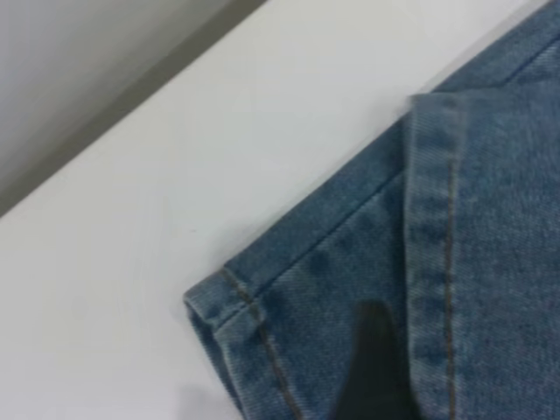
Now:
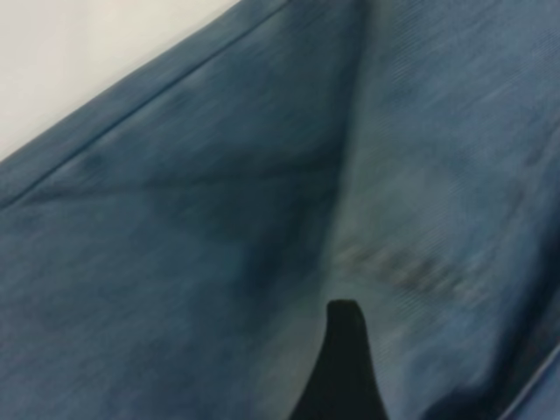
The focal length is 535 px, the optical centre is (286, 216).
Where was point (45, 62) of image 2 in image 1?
[353, 71]
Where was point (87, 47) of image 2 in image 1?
[394, 57]
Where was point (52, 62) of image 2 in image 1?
[359, 71]
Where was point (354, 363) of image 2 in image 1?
on the gripper
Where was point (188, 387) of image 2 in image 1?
[507, 396]
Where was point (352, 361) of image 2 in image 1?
on the gripper
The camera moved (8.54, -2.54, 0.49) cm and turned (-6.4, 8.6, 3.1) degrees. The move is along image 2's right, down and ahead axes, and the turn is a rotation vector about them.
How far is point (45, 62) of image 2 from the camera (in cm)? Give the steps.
Same point in image 1: (353, 71)
Lens distortion: small
Without the rotation = (353, 71) rotated by (6.4, -8.6, -3.1) degrees = (263, 4)
Parallax in x = 263 - 45 = 218 px
Pixels from centre = 263 - 286 = -23 px
Depth = (focal length × move right - pixels from centre × move ahead) / parallax = (535 × 8.54 - (-23) × 0.49) / 218 = (4568.9 - (-11.27)) / 218 = 4580.17 / 218 = 21.0 cm
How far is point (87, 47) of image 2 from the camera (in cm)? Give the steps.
Same point in image 1: (394, 57)
Lens distortion: small
Without the rotation = (394, 57) rotated by (6.4, -8.6, -3.1) degrees = (304, -11)
Parallax in x = 304 - 87 = 217 px
Pixels from centre = 304 - 286 = 18 px
Depth = (focal length × move right - pixels from centre × move ahead) / parallax = (535 × 8.54 - 18 × 0.49) / 217 = (4568.9 - 8.82) / 217 = 4560.08 / 217 = 21.0 cm
